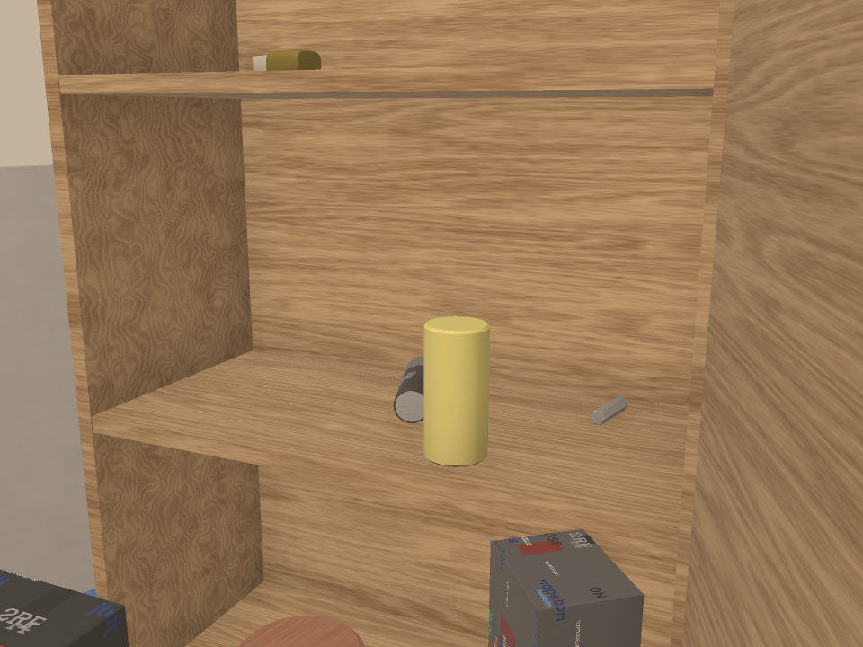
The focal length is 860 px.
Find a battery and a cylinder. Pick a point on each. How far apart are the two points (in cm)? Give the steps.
Battery: pixel (411, 393), depth ~ 49.9 cm
Cylinder: pixel (456, 391), depth ~ 43.0 cm
Gap in the image plane ~ 2.5 cm
Depth gap = 49.9 - 43.0 = 6.9 cm
Total distance = sqrt(gap in the image plane**2 + depth gap**2) = sqrt(2.5**2 + 6.9**2) = 7.3 cm
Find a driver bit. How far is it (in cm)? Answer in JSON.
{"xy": [609, 410], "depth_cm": 50.6}
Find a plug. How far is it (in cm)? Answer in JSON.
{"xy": [288, 60], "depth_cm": 48.6}
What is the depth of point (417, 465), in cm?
44.3
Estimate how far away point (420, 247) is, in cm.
58.1
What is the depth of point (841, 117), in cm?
21.4
